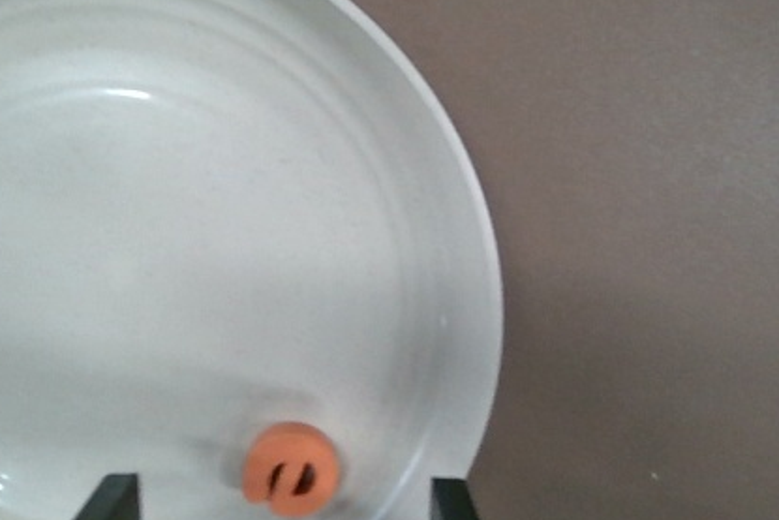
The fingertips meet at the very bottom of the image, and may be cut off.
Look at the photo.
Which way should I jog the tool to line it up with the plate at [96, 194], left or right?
Easy: left.
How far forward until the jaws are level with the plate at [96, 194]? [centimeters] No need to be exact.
3cm ahead.
